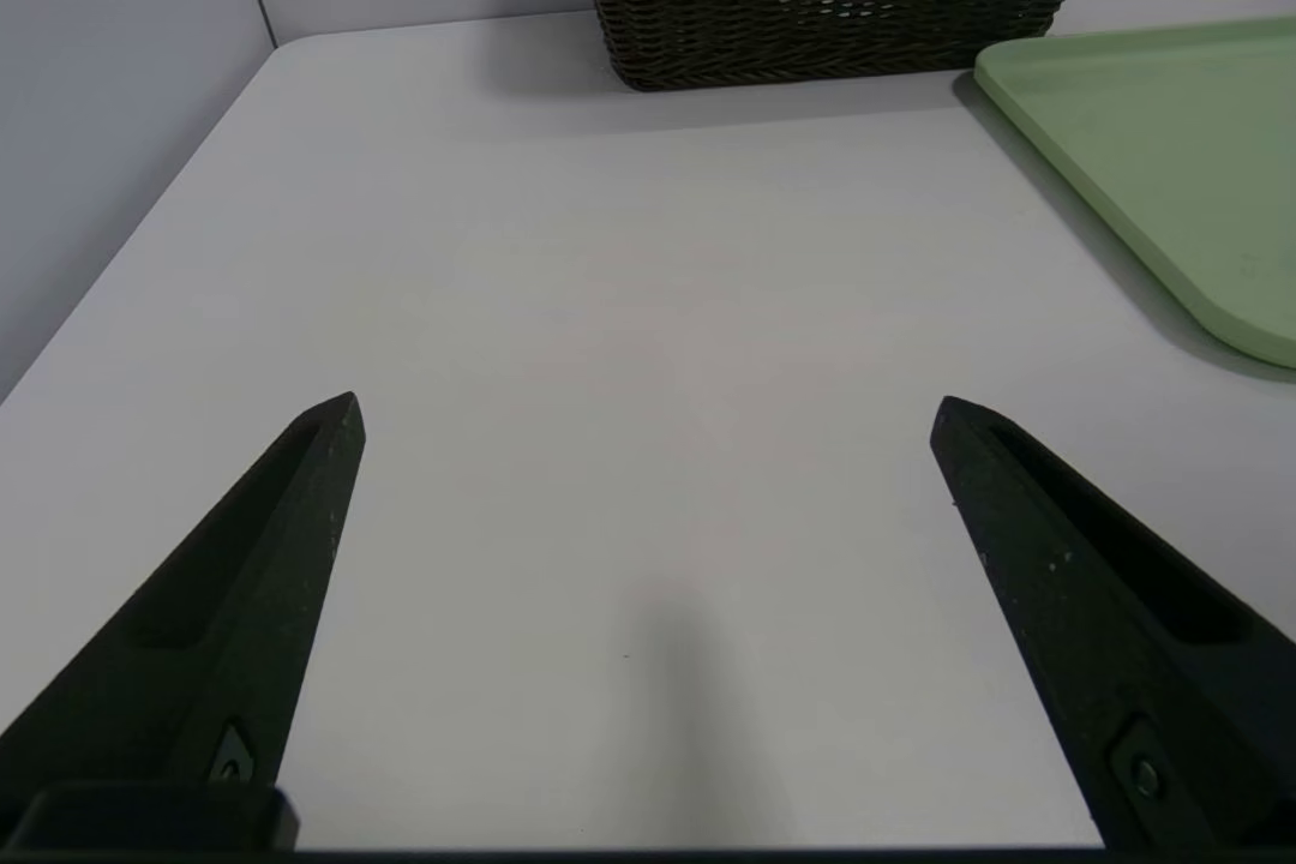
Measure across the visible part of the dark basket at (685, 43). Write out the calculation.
Physical span ≈ 20.8 cm
Opposite edges: (607, 45), (988, 45)
Span in the image = 988 - 607 = 381 px
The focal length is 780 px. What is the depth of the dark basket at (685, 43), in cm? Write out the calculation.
Distance = focal length × physical span / span in the image = 780 × 20.8 / 381 = 42.6 cm
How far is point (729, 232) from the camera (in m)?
0.331
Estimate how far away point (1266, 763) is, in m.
0.062
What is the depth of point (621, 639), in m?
0.200
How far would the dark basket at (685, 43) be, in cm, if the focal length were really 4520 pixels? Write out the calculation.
Distance = focal length × physical span / span in the image = 4520 × 20.8 / 381 = 246.8 cm
